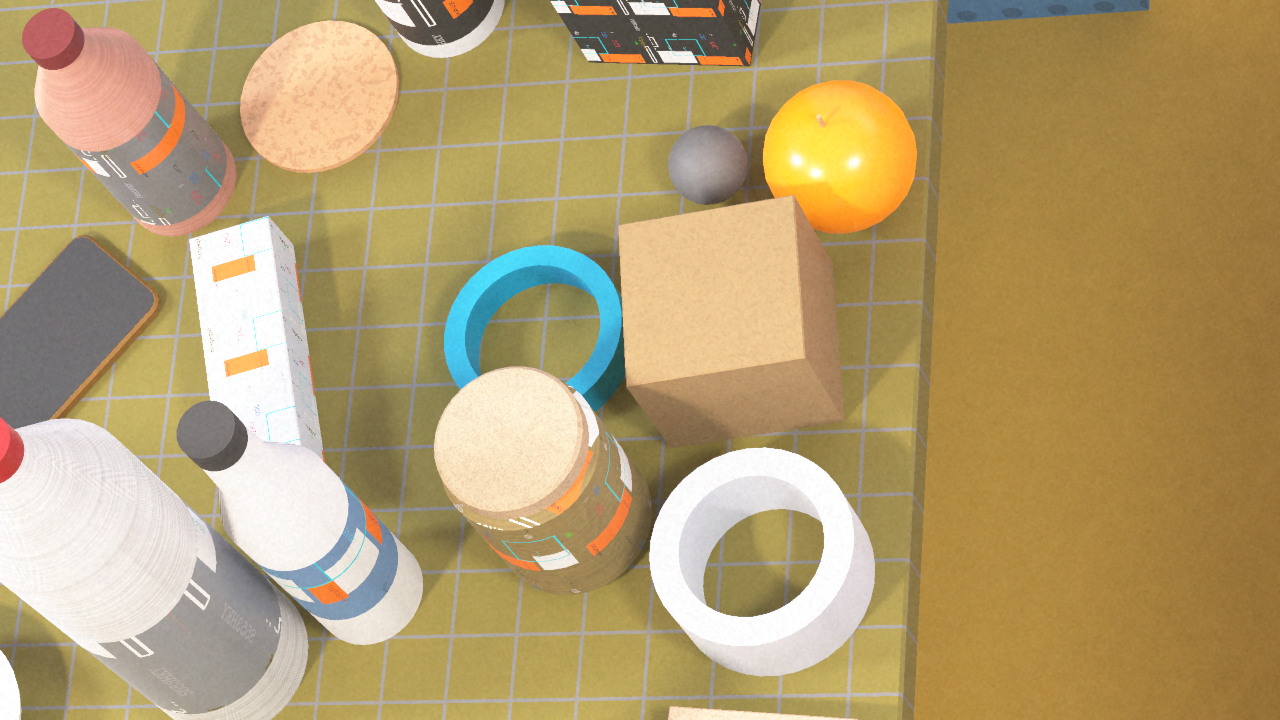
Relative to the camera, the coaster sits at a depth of 2.13 m.
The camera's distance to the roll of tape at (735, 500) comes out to 1.94 m.
